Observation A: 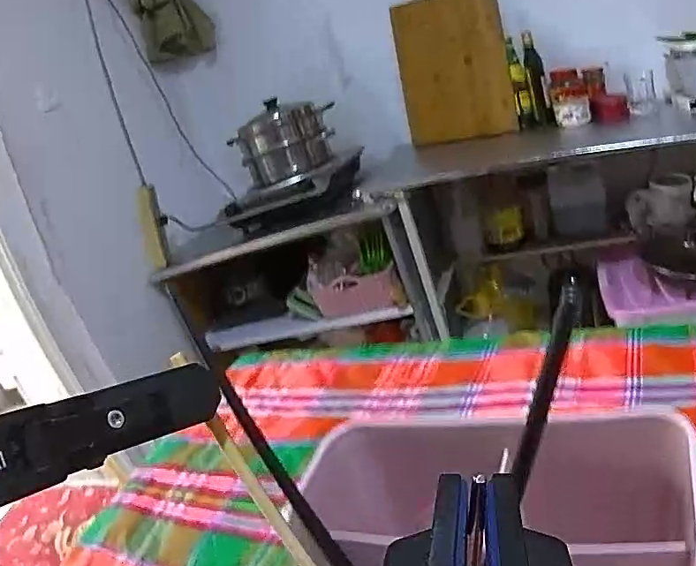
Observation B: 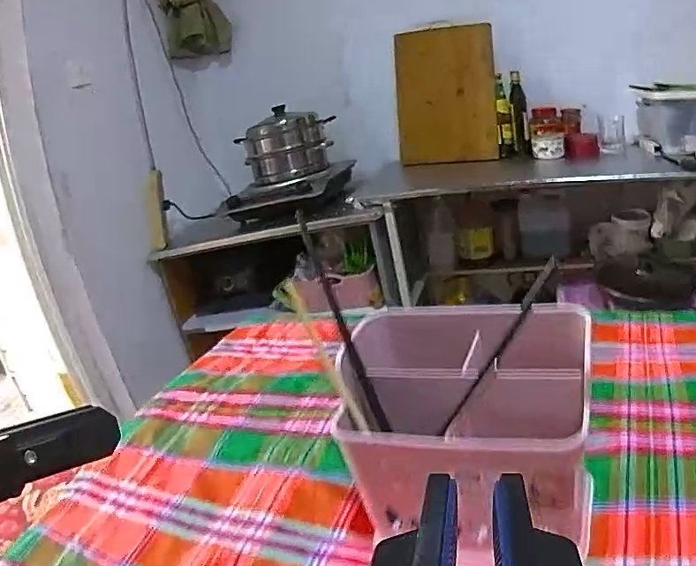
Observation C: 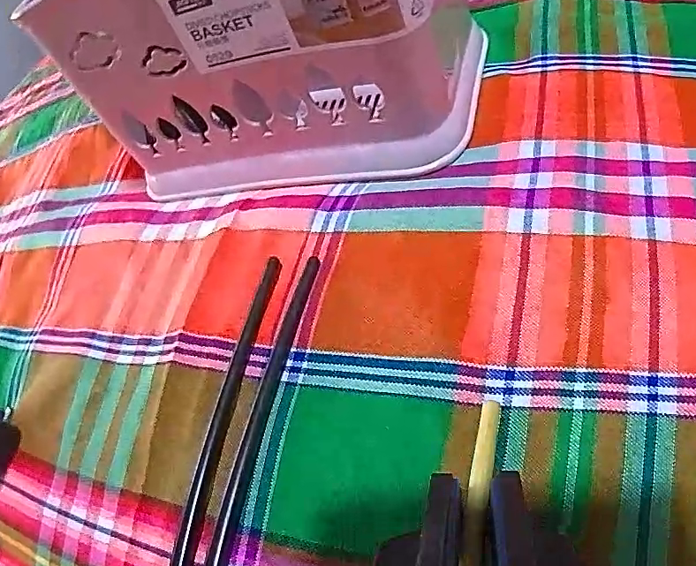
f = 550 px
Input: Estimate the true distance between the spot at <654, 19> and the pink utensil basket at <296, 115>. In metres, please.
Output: ~0.15 metres
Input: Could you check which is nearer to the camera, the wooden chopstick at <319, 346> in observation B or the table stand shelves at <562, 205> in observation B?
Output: the wooden chopstick
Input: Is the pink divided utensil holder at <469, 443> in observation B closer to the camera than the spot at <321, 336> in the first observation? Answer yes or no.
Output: yes
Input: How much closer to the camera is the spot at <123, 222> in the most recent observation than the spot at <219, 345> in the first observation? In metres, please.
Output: 1.34 metres
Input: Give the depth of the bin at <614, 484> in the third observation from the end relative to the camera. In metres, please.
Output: ~0.18 metres
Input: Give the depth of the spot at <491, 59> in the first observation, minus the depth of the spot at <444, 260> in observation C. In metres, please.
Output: 1.22 metres
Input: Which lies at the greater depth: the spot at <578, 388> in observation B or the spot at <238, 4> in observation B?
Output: the spot at <238, 4> in observation B
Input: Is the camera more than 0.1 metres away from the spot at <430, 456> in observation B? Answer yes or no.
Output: yes
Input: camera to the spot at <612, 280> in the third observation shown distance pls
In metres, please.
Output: ~0.13 metres
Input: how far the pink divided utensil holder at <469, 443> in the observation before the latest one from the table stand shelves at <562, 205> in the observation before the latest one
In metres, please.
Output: ~1.45 metres
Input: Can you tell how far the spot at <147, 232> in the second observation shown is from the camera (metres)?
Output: ~1.58 metres
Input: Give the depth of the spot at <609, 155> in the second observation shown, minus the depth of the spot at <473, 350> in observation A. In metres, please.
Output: 0.88 metres
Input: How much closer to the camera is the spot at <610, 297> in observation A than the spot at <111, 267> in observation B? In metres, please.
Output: 0.22 metres
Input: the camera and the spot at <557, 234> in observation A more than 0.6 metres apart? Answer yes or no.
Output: yes
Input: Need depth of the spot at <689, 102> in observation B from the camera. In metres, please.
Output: ~1.22 metres
